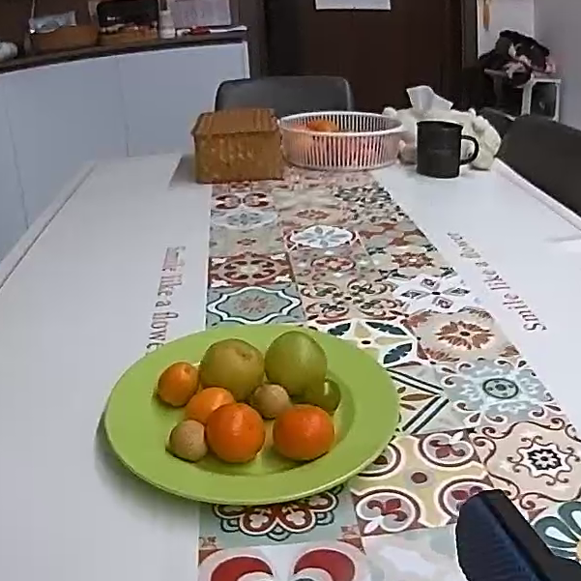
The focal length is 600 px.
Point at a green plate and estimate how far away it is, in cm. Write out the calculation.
Position in the image: (135, 421)
Opposite edges: (103, 417), (398, 412)
Apparent size = sqrt((398 - 103)^2 + (417 - 412)^2) = 295 px
Real size ≈ 21.7 cm
Distance from the camera = focal length * real size / apparent size = 600 * 21.7 / 295 = 44.1 cm
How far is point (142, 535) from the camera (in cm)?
35.8
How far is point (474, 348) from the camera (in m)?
0.510
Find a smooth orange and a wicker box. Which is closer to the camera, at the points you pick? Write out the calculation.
Smooth orange: pixel (232, 429), depth ≈ 38.9 cm
Wicker box: pixel (238, 146), depth ≈ 101.7 cm
Compare the depths: 38.9 < 101.7
Closer: smooth orange
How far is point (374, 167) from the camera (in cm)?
107.6
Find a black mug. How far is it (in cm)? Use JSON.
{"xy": [442, 141], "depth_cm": 97.7}
